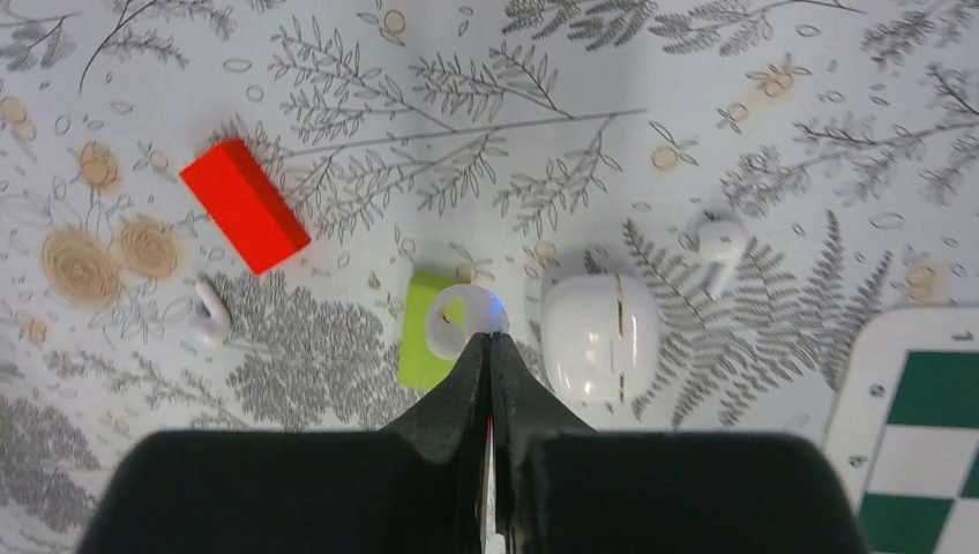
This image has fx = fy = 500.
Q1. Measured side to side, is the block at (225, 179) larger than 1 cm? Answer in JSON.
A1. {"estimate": true}

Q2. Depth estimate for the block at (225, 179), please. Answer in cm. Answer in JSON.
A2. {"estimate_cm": 19.2}

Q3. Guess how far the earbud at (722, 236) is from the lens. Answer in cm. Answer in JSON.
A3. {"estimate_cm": 17.9}

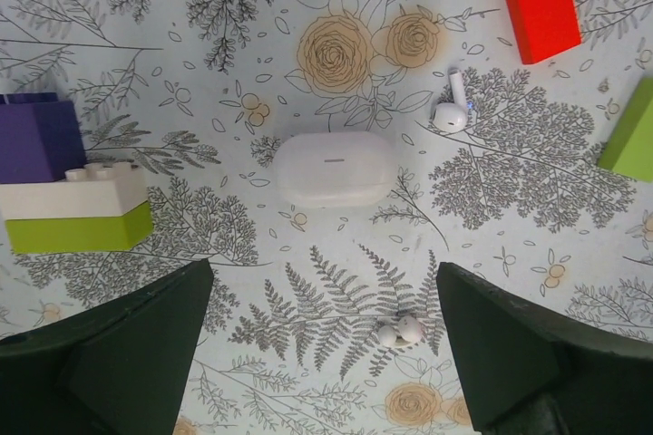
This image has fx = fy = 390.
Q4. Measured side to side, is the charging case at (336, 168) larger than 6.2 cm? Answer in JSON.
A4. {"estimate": false}

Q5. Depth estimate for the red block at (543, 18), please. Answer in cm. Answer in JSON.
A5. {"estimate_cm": 18.6}

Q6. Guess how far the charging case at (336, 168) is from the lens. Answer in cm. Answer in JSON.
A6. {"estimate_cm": 20.0}

